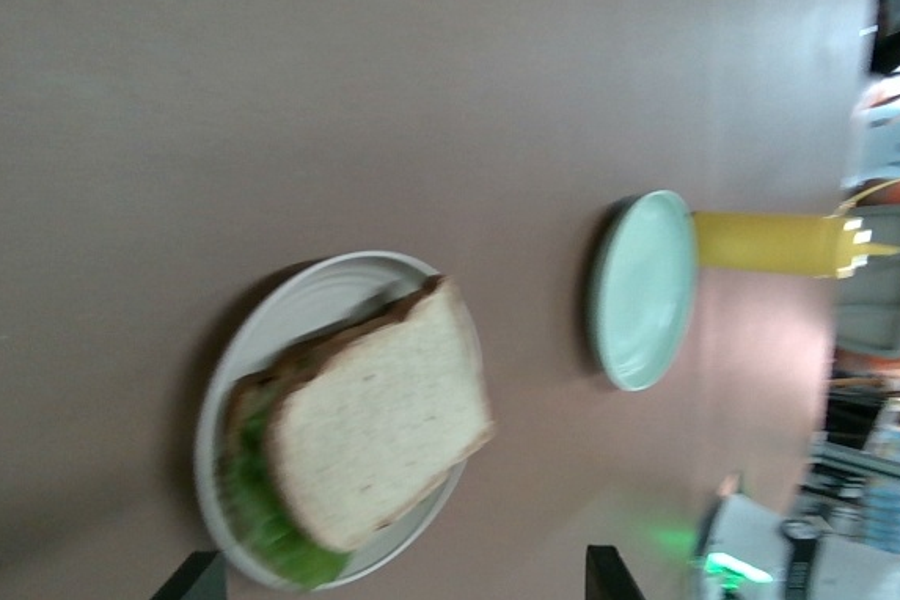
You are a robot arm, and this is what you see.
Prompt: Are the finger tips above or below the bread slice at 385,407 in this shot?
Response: Below

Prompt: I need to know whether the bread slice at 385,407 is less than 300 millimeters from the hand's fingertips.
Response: Yes

